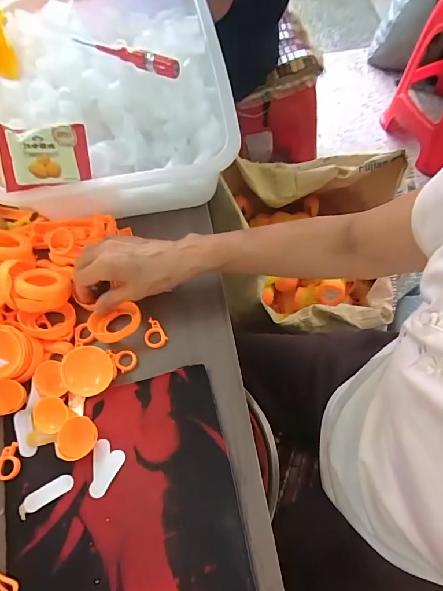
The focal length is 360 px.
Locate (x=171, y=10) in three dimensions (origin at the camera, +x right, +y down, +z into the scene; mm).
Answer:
(-65, -384, 610)

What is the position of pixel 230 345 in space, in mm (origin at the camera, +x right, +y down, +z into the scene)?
(11, 65, 430)

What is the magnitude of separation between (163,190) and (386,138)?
1.469m

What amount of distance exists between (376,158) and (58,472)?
803mm

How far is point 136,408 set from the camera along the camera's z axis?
38.8 centimetres

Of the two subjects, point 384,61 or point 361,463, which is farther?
point 384,61

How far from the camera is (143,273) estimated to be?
1.307 ft

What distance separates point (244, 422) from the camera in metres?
0.377

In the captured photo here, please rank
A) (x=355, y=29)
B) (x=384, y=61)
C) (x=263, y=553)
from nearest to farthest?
(x=263, y=553) → (x=384, y=61) → (x=355, y=29)

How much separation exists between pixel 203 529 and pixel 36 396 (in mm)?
228

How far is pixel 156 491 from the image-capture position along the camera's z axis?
1.112 feet

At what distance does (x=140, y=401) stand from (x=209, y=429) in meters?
0.083

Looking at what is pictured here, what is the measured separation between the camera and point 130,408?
1.275 ft

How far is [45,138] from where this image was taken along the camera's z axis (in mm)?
437

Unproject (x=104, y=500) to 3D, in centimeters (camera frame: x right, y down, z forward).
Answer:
(-11.9, 21.0, 34.0)

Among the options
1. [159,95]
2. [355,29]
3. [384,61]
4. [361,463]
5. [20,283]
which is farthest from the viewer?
[355,29]

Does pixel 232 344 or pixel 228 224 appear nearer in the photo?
pixel 232 344

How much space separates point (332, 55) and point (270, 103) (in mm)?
1133

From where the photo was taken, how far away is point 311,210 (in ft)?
3.350

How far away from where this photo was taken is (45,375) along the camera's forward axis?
15.86 inches

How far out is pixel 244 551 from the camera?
0.306m

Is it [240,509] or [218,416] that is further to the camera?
[218,416]

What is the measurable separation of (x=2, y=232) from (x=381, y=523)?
1.808 ft
